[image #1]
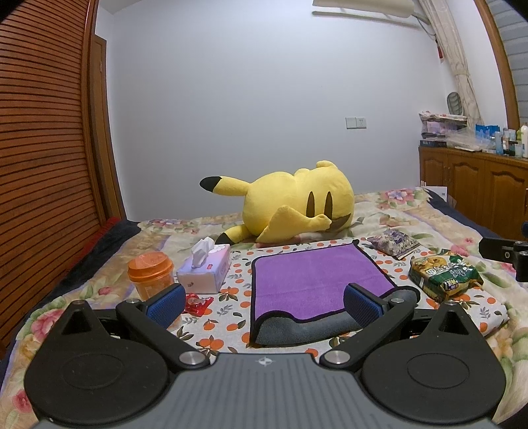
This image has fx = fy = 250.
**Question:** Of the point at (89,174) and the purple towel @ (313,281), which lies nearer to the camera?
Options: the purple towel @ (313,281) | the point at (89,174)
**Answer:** the purple towel @ (313,281)

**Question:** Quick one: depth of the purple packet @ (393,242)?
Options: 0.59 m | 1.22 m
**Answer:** 0.59 m

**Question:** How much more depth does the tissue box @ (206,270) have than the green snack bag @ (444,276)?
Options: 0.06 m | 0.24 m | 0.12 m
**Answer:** 0.12 m

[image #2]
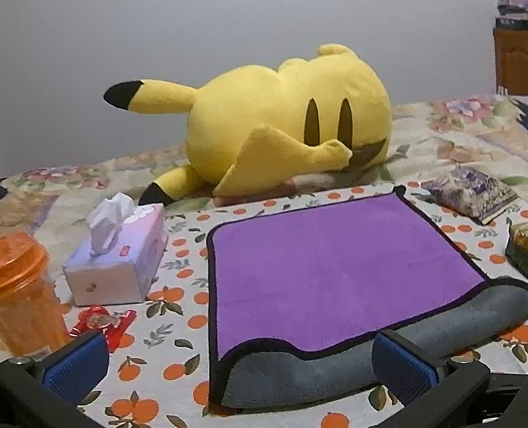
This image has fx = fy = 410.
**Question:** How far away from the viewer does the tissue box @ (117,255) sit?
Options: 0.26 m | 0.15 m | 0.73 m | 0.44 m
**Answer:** 0.44 m

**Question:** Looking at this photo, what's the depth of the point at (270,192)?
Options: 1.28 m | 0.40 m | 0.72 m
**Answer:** 0.72 m

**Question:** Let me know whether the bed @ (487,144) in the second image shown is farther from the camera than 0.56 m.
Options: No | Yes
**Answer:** Yes

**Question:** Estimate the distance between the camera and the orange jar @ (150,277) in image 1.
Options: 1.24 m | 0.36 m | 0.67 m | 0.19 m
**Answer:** 0.36 m

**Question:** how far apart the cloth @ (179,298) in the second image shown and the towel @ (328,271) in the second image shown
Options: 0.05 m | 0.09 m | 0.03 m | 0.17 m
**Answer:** 0.17 m

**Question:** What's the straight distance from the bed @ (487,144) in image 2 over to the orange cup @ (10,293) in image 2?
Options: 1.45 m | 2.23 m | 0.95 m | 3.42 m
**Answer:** 0.95 m

